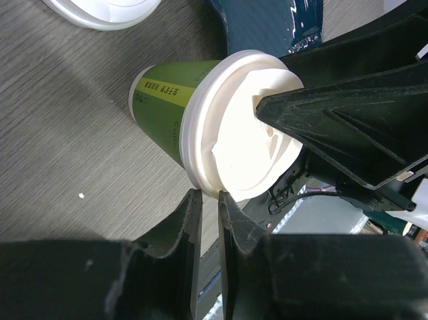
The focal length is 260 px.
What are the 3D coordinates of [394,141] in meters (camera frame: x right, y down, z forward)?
(0.096, -0.011, 0.139)

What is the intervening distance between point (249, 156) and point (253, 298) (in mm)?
113

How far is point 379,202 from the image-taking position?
13.10 inches

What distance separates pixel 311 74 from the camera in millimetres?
171

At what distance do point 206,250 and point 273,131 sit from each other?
0.244m

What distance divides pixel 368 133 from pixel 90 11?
0.556 feet

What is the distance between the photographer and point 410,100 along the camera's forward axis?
0.398 feet

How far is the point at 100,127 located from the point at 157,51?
7.7cm

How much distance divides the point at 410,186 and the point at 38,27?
401mm

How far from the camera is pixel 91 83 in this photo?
7.49 inches

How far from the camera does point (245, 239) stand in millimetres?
76

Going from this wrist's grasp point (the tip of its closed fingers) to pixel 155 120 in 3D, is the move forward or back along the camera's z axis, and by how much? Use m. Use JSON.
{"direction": "forward", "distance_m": 0.020}

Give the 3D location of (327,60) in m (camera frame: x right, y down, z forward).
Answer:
(0.070, -0.063, 0.163)

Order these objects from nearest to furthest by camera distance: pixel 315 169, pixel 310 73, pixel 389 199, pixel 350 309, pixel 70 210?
pixel 350 309 < pixel 310 73 < pixel 70 210 < pixel 389 199 < pixel 315 169

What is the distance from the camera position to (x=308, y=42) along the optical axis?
0.298 metres

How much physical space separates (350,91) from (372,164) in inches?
2.02

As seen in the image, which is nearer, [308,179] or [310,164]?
[310,164]

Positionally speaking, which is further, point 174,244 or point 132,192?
point 132,192

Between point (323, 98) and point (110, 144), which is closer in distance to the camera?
point (323, 98)

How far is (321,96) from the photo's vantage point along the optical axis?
0.130 metres

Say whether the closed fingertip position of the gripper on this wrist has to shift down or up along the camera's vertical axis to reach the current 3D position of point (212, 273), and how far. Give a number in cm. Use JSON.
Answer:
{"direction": "down", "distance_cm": 14.6}

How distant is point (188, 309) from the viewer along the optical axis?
0.073 m

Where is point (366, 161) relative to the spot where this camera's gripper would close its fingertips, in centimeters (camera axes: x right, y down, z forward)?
(9.2, -1.9, 0.3)

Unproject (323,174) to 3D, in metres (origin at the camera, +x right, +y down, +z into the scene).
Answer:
(0.166, 0.020, 0.399)

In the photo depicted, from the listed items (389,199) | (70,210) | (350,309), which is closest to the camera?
(350,309)

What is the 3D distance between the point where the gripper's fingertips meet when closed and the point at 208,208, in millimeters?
181

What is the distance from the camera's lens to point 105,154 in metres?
0.216
